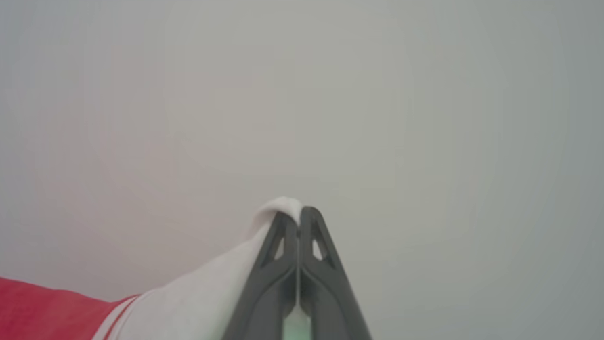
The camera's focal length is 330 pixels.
Say the depth of the spot at (402, 160). Answer in cm. No need to be exact. Answer in a sentence.
I'd estimate 31 cm.
Say the depth of the spot at (123, 182). Answer in cm. No need to be exact. Answer in a sentence.
I'd estimate 35 cm.
Say the depth of the spot at (306, 16). Answer in cm. No need to be exact. Answer in a sentence.
I'd estimate 31 cm.
Say the depth of the spot at (443, 78). Answer in cm. No need to be exact. Answer in a sentence.
I'd estimate 30 cm.
Say the depth of the spot at (507, 156). Answer in cm. No need to be exact. Answer in a sentence.
I'd estimate 30 cm.
